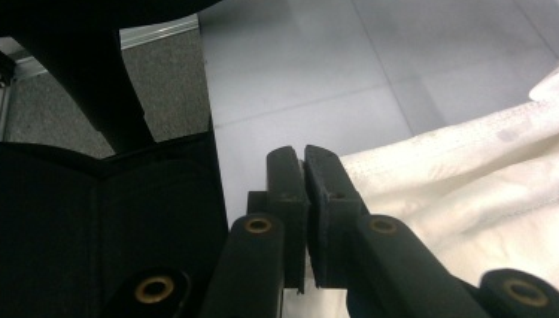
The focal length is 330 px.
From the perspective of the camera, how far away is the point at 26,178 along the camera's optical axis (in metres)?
0.198

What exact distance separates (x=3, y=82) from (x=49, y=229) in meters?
1.247

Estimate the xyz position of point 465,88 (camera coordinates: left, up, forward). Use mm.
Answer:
(-105, 39, 184)

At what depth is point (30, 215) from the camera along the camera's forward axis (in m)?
0.188

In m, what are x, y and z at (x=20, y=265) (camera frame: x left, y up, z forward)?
(0.146, -0.059, 0.176)

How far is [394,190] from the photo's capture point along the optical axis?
156 mm

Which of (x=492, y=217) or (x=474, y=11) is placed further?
(x=474, y=11)

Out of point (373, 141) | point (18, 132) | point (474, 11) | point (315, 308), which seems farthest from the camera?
point (18, 132)

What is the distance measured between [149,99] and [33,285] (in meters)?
0.909

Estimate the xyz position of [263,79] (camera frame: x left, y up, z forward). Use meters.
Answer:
(0.010, 0.050, 0.203)

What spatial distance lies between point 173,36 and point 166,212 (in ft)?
3.446

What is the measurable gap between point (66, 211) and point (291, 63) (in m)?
0.164

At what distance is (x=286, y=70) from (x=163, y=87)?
90.9cm

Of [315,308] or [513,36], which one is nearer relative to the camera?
[315,308]

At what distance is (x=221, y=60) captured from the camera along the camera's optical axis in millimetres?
212

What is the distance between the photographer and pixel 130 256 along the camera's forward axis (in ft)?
0.596

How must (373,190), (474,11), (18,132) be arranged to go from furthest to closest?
1. (18,132)
2. (474,11)
3. (373,190)

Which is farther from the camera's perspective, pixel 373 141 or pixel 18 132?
pixel 18 132

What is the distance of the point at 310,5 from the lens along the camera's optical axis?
22.3 cm

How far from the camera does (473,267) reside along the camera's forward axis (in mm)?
122

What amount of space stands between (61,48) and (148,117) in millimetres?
732

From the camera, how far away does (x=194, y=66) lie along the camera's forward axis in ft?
3.390

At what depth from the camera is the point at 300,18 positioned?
0.219 m
